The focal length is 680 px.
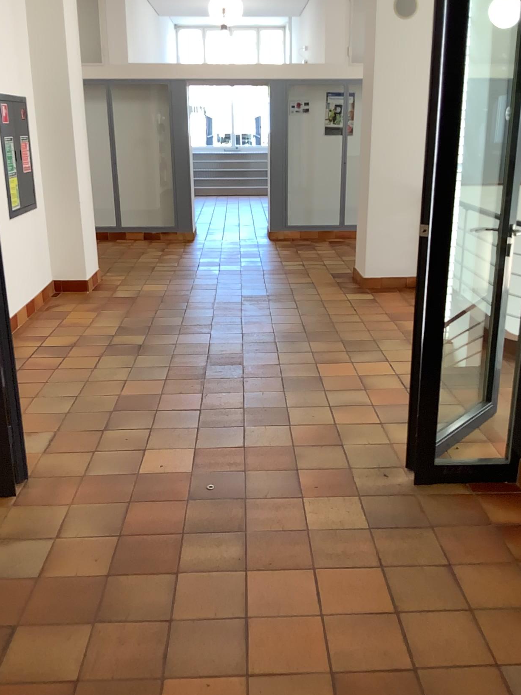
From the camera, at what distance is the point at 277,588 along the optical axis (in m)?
2.42

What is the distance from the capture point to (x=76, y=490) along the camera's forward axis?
3080 mm

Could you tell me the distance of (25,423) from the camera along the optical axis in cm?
378

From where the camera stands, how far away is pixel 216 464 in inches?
131

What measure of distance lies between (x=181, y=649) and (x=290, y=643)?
1.12 ft

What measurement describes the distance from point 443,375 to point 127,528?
215 cm

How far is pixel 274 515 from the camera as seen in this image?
9.45ft

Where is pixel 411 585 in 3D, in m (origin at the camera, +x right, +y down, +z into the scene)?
(0.54, 0.85, 2.43)

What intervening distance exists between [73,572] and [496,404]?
7.45 feet

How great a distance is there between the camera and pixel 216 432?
3.66 metres

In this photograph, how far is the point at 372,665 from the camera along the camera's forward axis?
209cm

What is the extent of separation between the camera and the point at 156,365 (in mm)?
4607

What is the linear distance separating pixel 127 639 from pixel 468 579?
3.96ft

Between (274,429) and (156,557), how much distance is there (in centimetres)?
123

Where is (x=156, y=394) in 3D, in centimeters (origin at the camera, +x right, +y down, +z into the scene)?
(-64, 29, 415)

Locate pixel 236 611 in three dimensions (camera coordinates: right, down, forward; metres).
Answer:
(-0.08, 0.89, 2.32)

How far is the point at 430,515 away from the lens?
9.35 ft
